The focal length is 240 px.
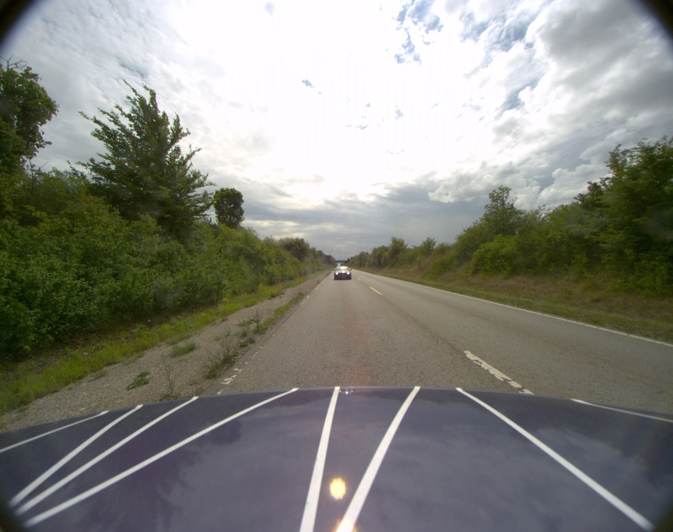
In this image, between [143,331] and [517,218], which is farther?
[517,218]

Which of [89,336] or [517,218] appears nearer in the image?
[89,336]

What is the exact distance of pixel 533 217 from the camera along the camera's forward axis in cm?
1746

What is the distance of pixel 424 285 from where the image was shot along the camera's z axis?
17064 mm

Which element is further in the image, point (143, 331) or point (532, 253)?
point (532, 253)

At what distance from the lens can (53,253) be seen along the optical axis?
215 inches

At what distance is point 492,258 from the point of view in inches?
644

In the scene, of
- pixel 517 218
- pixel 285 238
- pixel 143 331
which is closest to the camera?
pixel 143 331

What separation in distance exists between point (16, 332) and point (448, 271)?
2477cm

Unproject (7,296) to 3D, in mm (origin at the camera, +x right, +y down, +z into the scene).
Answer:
(-5343, 450, 3825)

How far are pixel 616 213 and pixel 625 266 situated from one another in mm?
2172

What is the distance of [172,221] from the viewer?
13.2 m

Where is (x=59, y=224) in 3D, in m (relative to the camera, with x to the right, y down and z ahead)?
(-7.49, -1.18, 6.37)

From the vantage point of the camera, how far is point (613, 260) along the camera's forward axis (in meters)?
9.10

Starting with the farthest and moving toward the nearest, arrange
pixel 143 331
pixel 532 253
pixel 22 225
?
pixel 532 253, pixel 22 225, pixel 143 331

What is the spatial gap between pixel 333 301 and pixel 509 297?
923 cm

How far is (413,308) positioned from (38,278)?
9.31 meters

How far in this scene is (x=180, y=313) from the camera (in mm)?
8057

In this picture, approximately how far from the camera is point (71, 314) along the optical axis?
16.0 feet

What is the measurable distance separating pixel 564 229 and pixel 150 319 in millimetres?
18360

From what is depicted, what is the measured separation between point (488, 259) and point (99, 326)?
20056 mm

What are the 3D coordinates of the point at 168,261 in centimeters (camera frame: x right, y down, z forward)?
(-648, -28, 905)

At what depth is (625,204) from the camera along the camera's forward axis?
885cm
